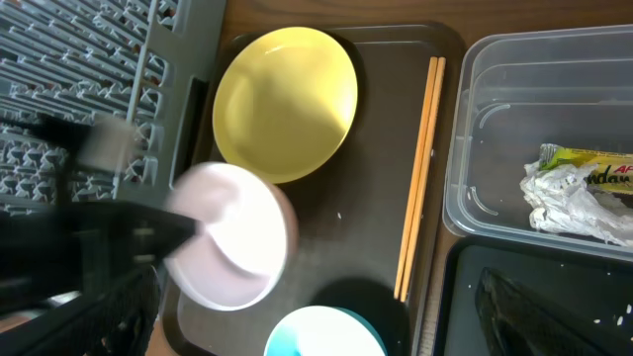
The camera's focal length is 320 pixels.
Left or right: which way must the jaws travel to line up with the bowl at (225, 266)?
The bowl at (225, 266)? left.

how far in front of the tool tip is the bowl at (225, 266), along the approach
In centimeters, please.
15.9 cm along the approach axis.

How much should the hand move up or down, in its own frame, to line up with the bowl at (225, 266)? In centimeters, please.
Move 12.4 cm down.

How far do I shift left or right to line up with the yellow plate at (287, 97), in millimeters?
34 mm left or so.

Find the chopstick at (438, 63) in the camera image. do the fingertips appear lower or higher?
In the camera image, the fingertips appear lower than the chopstick at (438, 63).

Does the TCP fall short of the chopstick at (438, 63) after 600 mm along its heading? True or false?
False

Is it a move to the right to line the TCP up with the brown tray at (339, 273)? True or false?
True

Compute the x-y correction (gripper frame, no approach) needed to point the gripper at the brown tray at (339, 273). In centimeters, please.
Move 2.6 cm right and 15.6 cm down.

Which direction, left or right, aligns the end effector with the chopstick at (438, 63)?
Right, as far as I can tell.

